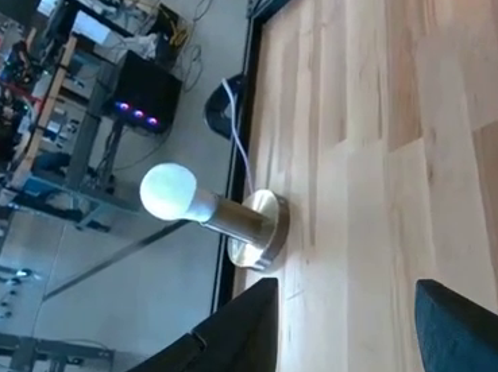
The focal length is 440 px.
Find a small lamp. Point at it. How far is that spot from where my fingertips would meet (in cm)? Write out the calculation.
Where the fingertips would meet: pixel (349, 308), depth ≈ 11.0 cm
Small lamp: pixel (250, 221), depth ≈ 49.6 cm
Ahead = object depth - fingertip depth = 49.6 - 11.0 = 38.6 cm
Right of the fingertips ≈ -7.7 cm
Down from the fingertips ≈ -3.1 cm
Total distance = sqrt(ahead^2 + right^2 + down^2) = sqrt(38.6^2 + (-7.7)^2 + (-3.1)^2) = 39.5 cm
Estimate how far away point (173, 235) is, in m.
2.890
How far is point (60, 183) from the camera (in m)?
3.260
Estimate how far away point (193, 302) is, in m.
2.384
